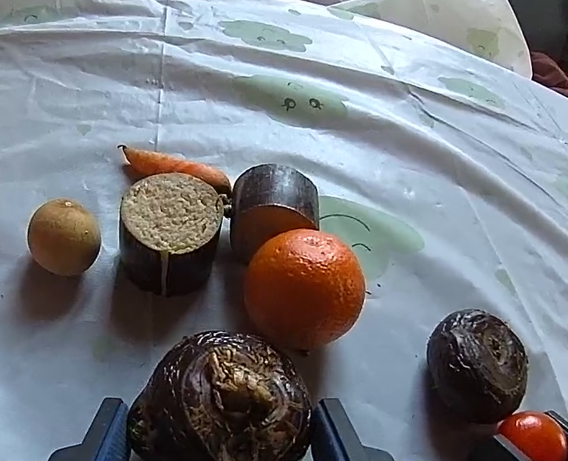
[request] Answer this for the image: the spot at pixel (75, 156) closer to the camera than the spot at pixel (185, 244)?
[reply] No.
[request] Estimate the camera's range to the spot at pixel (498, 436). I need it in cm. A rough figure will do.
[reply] 13 cm.
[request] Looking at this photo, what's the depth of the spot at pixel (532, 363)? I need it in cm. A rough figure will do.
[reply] 18 cm.
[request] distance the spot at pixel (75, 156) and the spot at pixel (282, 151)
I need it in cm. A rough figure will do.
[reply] 10 cm.
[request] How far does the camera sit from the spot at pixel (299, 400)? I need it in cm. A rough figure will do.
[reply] 11 cm.
